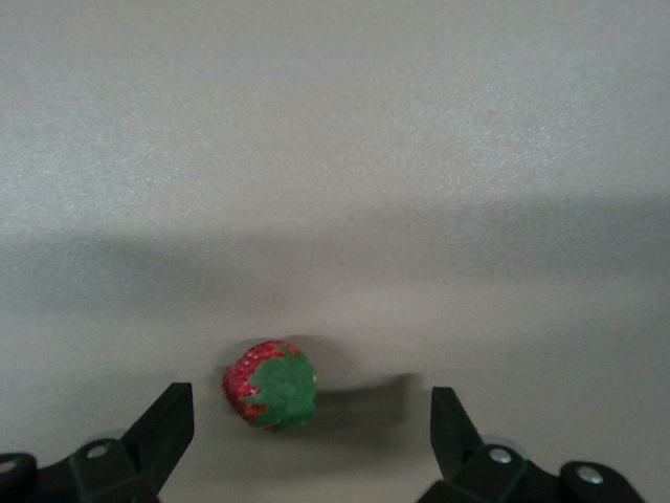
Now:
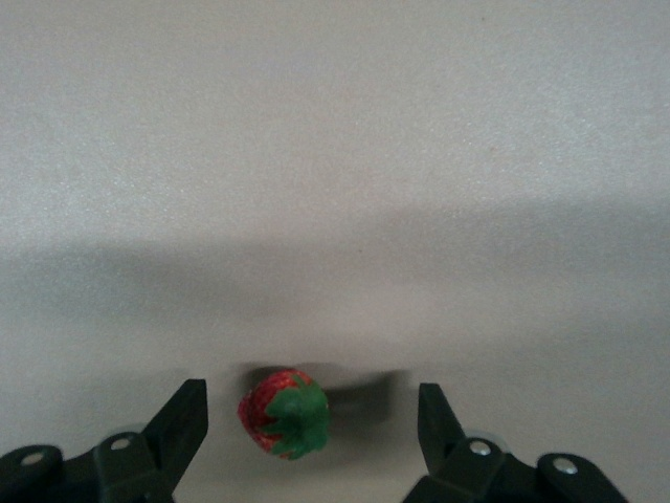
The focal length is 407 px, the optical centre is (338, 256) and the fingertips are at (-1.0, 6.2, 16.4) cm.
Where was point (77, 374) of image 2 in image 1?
[65, 368]
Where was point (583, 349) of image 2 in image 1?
[588, 345]
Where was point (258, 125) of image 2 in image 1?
[256, 116]
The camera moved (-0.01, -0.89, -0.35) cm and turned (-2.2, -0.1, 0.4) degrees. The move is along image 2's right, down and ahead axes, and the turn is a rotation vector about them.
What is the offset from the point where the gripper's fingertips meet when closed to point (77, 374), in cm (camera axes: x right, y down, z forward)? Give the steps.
Match in image 1: (65, 368)
Lens distortion: small
Without the rotation = (65, 368) rotated by (2.2, 0.1, -0.4) degrees = (69, 353)
Shift in y = 353 − 374 = -21 px
Pixels from centre = 353 − 256 = 97 px
Depth = (focal length × move down − pixels from centre × move ahead) / shift = (407 × (-0.89) − 97 × (-0.35)) / (-21) = (-362.23 − (-33.95)) / (-21) = -328.28 / (-21) = 15.6 cm
Right of the camera = (x − centre x) × depth / focal length = (77 − 338) × 15.6 / 407 = -10.0 cm
Down from the camera = (y − centre y) × depth / focal length = (374 − 256) × 15.6 / 407 = 4.5 cm
Offset = (right, down, depth) − fingertips = (-10.0, 4.5, 15.6) − (-1.0, 6.2, 16.4) = (-9.0, -1.7, -0.8) cm
Would the fingertips close on that exact spot? no
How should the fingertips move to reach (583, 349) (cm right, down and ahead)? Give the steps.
Match in image 1: (588, 345)
Lens distortion: small
Without the rotation = (588, 345) rotated by (2.2, 0.1, -0.4) degrees = (588, 327)
Shift in y = 327 − 349 = -22 px
Pixels from centre = 327 − 256 = 71 px
Depth = (focal length × move down − pixels from centre × move ahead) / shift = (407 × (-0.89) − 71 × (-0.35)) / (-22) = (-362.23 − (-24.85)) / (-22) = -337.38 / (-22) = 15.3 cm
Right of the camera = (x − centre x) × depth / focal length = (583 − 338) × 15.3 / 407 = 9.2 cm
Down from the camera = (y − centre y) × depth / focal length = (349 − 256) × 15.3 / 407 = 3.5 cm
Offset = (right, down, depth) − fingertips = (9.2, 3.5, 15.3) − (-1.0, 6.2, 16.4) = (10.2, -2.7, -1.1) cm
Would the fingertips close on that exact spot? no
